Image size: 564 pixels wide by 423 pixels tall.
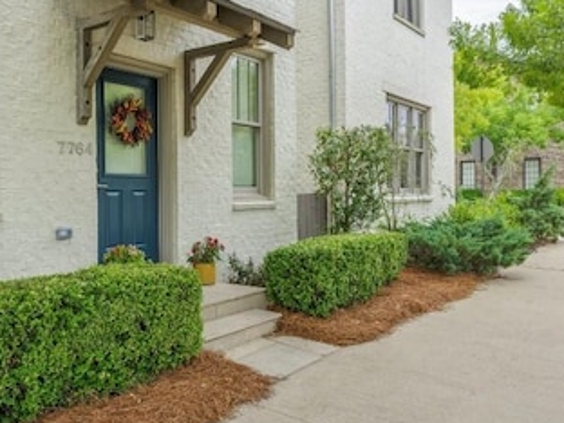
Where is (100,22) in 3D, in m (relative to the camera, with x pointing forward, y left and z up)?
(4.91, 1.71, 1.77)

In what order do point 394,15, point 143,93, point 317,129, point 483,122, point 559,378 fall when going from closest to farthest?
1. point 559,378
2. point 143,93
3. point 317,129
4. point 394,15
5. point 483,122

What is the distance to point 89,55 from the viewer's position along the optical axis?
509 centimetres

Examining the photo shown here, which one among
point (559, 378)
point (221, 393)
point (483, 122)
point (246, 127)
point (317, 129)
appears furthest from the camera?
point (483, 122)

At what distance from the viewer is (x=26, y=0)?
182 inches

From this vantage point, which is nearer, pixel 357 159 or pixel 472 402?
pixel 472 402

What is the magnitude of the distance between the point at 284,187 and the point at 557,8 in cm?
538

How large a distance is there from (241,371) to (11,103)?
9.84 ft

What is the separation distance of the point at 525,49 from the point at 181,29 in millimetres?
6270

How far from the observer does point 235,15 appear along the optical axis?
5.32 meters

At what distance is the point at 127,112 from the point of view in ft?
18.8

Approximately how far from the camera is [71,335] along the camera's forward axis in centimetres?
342

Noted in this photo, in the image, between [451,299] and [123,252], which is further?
[451,299]

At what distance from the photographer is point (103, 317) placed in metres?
3.63

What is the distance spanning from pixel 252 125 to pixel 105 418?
4988 millimetres

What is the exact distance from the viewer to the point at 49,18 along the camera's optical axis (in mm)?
4822

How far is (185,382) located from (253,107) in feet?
15.1

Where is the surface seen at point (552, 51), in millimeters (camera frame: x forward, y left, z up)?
(9425, -4303, 2605)

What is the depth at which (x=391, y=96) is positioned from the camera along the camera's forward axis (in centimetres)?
1084

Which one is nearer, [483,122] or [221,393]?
[221,393]

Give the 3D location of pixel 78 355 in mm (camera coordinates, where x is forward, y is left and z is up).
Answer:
(3470, 1332, -935)

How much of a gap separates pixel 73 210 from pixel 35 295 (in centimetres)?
195

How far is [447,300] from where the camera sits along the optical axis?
7561 mm
